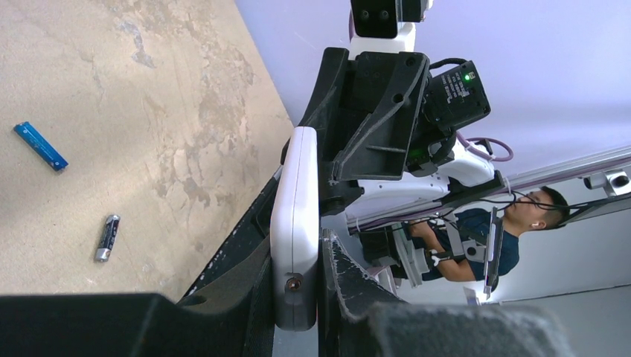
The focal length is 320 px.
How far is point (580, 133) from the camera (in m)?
0.711
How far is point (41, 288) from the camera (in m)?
0.235
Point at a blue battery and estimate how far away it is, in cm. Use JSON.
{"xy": [24, 129], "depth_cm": 24.7}
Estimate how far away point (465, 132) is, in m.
0.762
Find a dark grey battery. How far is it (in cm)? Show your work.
Pixel: (106, 245)
Edge pixels: (100, 261), (115, 215)
Span in the image = √((115 - 100)² + (261 - 215)²) = 48 px
Actual span ≈ 4.2 cm
Distance = focal length × actual span / span in the image = 320 × 4.2 / 48 = 28.0 cm
